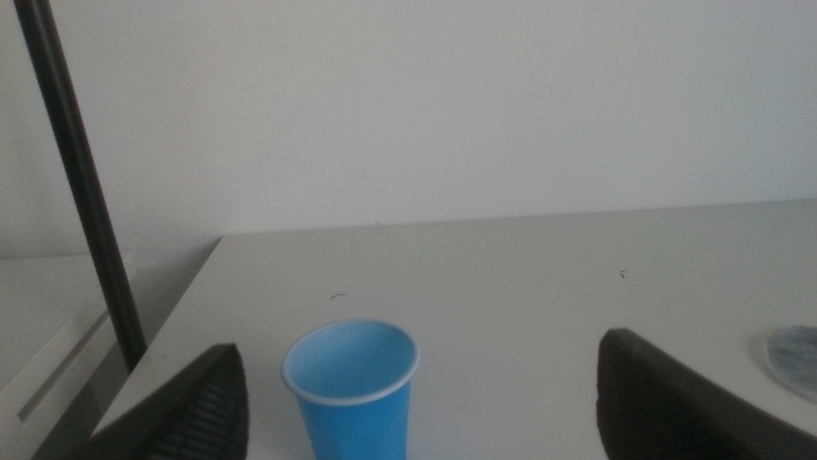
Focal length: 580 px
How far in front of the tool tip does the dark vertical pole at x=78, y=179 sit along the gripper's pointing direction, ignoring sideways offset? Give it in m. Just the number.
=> 0.319
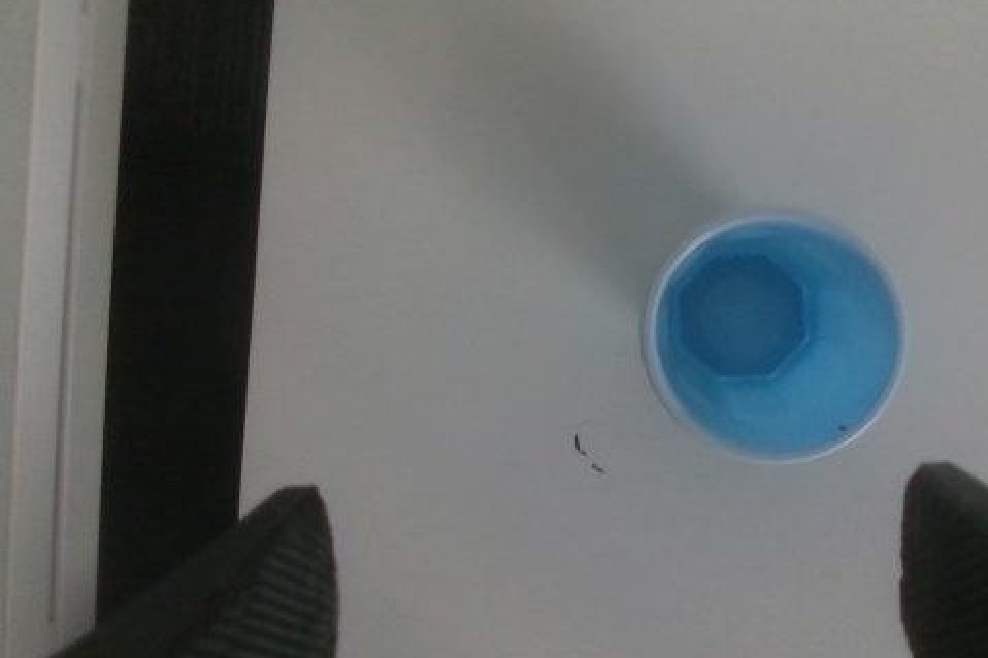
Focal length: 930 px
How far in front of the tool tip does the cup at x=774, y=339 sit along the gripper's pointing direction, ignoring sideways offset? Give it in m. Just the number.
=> 0.206
